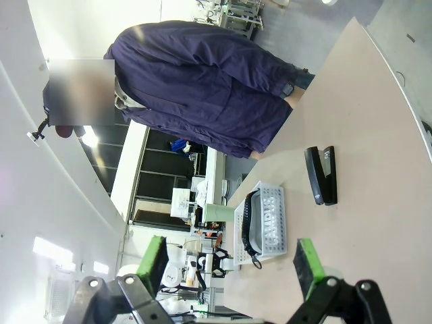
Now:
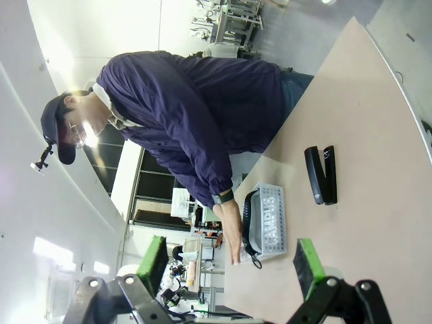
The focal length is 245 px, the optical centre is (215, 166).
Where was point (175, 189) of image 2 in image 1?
[174, 189]
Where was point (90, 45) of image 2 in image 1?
[90, 45]
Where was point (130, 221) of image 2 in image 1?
[130, 221]
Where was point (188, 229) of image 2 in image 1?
[188, 230]
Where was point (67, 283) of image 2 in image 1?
[67, 283]
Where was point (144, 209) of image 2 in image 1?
[144, 209]
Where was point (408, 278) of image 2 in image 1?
[408, 278]
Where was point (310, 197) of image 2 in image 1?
[310, 197]
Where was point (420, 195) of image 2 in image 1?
[421, 195]
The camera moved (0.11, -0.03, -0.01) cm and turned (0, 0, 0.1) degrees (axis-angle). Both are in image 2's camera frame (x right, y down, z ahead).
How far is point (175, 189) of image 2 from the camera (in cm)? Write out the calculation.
In image 1: (174, 189)
Lens distortion: small
Corrected for the turn = (174, 189) rotated by (0, 0, -0.1) degrees = (174, 189)
Disparity in x = 174 − 175 = -1 px, too small to triangulate
Depth ≈ 420.5 cm
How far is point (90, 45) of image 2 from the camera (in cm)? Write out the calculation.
In image 1: (90, 45)
Lens distortion: too large to triangulate
Depth ≈ 345.7 cm
